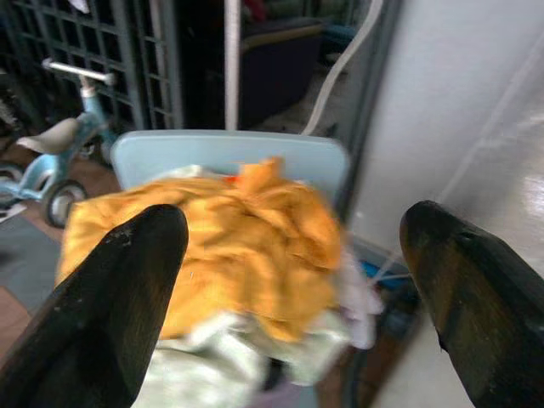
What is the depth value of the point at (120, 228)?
I'd say 8.2 centimeters.
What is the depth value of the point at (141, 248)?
I'd say 7.3 centimeters.
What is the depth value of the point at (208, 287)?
I'd say 29.7 centimeters.
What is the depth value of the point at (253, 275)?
I'd say 29.6 centimeters.
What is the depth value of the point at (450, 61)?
I'd say 81.1 centimeters.
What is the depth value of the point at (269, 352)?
I'd say 29.0 centimeters.
